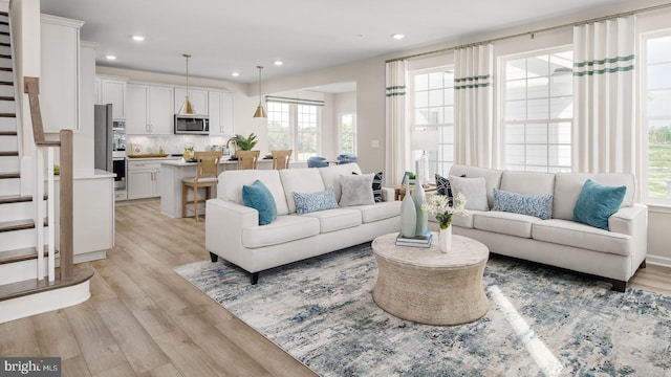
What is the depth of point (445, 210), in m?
2.877
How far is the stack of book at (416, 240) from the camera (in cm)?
310.0
